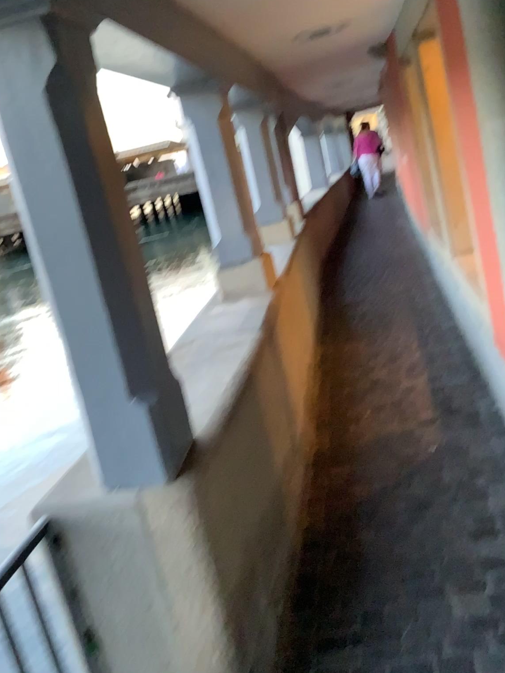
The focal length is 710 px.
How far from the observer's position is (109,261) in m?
1.64

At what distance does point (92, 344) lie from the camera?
5.58 feet

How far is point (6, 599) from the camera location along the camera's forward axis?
1568 mm

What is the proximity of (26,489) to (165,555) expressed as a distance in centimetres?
39

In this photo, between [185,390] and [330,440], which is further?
[330,440]

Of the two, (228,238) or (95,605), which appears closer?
(95,605)

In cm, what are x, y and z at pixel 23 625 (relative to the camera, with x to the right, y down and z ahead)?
(-50, 63, 158)

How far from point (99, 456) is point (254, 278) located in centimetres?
199

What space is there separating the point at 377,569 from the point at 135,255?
1.39m

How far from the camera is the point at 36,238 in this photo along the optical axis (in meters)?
1.65

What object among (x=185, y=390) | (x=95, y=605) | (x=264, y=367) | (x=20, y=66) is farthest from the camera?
(x=264, y=367)

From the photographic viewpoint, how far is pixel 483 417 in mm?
3262

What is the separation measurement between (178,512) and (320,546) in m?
1.02

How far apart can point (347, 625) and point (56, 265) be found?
1.39 meters

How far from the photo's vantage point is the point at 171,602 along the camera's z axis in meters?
1.84

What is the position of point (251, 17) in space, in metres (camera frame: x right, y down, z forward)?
(-0.01, -1.53, 3.30)

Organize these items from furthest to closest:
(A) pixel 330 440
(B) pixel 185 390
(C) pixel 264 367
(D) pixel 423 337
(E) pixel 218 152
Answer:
(D) pixel 423 337, (E) pixel 218 152, (A) pixel 330 440, (C) pixel 264 367, (B) pixel 185 390

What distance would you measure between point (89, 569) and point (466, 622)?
1.07 meters

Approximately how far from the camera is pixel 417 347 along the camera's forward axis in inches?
170

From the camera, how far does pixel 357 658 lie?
80.7 inches

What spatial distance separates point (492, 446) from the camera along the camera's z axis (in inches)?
117

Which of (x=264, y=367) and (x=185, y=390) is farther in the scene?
(x=264, y=367)

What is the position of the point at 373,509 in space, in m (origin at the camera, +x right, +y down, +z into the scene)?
(0.46, 0.66, 2.75)
